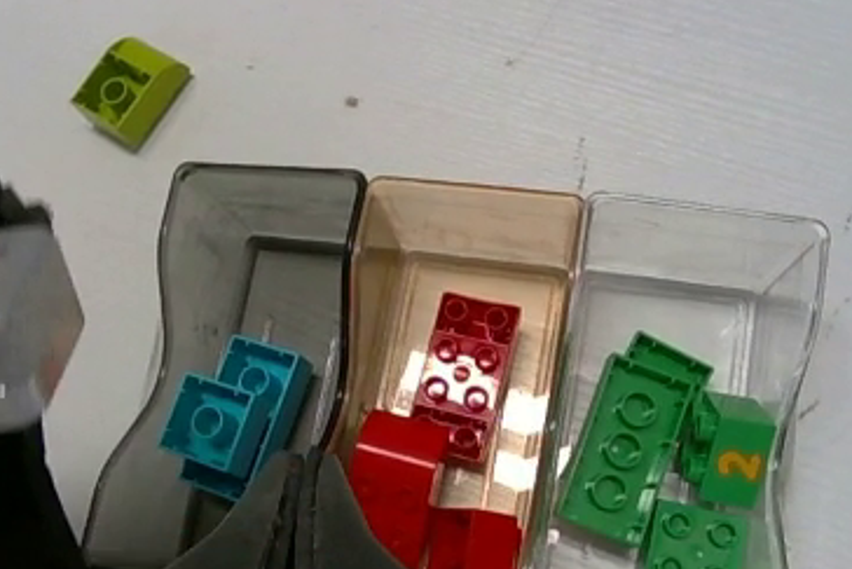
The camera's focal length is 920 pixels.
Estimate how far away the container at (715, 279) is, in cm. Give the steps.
Actual size: about 8.8 cm
Edge pixels: (553, 412), (790, 437)
Size in pixels = sqrt((790 - 553)^2 + (437 - 412)^2) = 238 px
Depth = focal length * actual size / size in pixels = 920 * 8.8 / 238 = 34.0 cm
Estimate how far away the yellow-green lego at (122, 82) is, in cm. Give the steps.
Actual size: about 3.9 cm
Edge pixels: (98, 65), (164, 113)
Size in pixels = sqrt((164 - 98)^2 + (113 - 65)^2) = 82 px
Depth = focal length * actual size / size in pixels = 920 * 3.9 / 82 = 43.8 cm
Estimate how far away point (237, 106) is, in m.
0.435
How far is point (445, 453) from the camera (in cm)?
34.5
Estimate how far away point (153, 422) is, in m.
0.359
